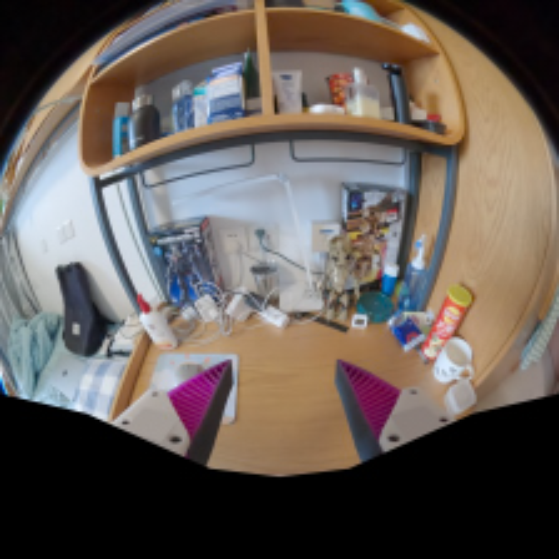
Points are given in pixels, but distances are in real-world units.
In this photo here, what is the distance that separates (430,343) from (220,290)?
66.8cm

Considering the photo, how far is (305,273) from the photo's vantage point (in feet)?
2.490

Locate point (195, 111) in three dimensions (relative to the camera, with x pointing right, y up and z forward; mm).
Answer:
(-158, 315, 293)

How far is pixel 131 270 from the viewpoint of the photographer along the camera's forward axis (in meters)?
0.732

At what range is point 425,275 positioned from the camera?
21.46 inches

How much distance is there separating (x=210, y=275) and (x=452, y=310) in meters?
0.681

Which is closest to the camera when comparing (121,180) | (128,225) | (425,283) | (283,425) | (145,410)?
(145,410)

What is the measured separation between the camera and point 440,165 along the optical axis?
15.80 inches

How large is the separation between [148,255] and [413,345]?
2.843ft

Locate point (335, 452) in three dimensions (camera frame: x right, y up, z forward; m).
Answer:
(0.113, -0.353, 0.323)

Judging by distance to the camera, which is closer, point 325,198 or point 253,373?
point 253,373

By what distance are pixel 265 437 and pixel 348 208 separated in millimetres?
607

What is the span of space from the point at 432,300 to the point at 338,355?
13.76 inches

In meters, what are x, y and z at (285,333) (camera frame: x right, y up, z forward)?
(0.017, -0.158, 0.623)

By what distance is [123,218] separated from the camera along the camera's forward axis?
0.608 meters

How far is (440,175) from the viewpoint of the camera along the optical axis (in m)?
0.417

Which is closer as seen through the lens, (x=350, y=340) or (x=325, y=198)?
(x=350, y=340)

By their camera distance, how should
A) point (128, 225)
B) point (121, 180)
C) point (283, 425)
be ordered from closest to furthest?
point (283, 425), point (121, 180), point (128, 225)

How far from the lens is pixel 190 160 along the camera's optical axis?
53.8cm

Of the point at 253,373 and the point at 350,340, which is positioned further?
the point at 350,340

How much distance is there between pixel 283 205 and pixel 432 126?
481 millimetres

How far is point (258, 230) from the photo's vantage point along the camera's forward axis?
25.94 inches

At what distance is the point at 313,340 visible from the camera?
590 mm
